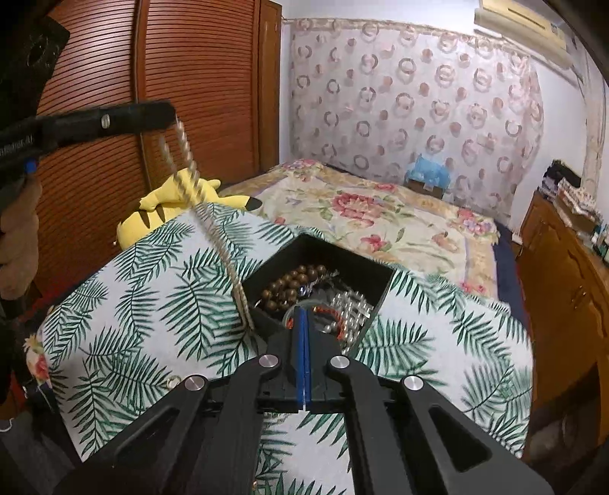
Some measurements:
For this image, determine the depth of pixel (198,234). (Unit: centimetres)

About 39.9 cm from the camera.

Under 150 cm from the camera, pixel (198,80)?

Yep

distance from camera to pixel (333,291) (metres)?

Close to 0.276 m.

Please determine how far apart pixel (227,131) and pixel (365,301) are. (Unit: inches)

Approximately 47.0 in.

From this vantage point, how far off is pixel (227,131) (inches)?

The camera is 42.6 in from pixel (227,131).

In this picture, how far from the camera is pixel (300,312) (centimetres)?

11.4 cm, roughly.

